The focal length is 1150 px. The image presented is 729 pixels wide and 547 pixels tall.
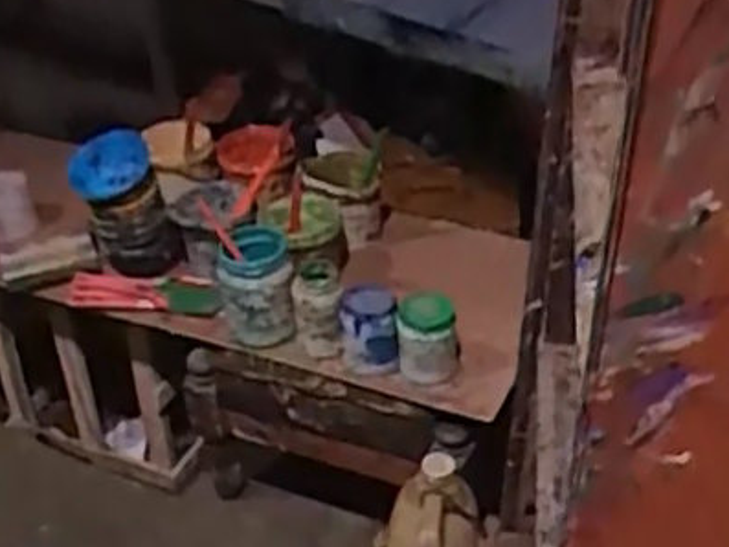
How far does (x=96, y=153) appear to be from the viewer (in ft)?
7.333

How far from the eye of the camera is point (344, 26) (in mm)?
2482

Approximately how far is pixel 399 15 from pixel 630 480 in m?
1.911

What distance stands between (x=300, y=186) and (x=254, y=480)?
59.0 centimetres

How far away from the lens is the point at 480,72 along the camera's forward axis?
2197 millimetres

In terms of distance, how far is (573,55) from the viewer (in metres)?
1.317

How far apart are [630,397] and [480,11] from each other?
1768mm

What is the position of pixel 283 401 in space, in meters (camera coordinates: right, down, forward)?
(-0.129, 0.205, 1.851)

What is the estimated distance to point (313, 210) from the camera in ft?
6.596

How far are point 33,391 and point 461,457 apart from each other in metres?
1.340

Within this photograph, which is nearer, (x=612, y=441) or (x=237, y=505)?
(x=612, y=441)

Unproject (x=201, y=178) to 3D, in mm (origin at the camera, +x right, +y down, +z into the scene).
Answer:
(-324, -187, 2339)

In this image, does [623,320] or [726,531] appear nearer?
[623,320]

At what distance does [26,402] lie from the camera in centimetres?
262.3

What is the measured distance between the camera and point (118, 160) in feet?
7.288

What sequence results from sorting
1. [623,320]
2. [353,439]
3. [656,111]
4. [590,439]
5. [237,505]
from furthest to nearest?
[237,505], [353,439], [590,439], [623,320], [656,111]

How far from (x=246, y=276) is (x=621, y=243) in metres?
1.374

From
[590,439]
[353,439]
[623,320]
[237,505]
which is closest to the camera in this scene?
[623,320]

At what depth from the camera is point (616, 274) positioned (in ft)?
1.779

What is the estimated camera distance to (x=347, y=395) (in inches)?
72.01

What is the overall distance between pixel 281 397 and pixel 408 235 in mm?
425

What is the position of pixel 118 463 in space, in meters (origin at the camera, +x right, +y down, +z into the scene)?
(-0.505, 0.392, 2.385)

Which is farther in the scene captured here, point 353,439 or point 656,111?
point 353,439
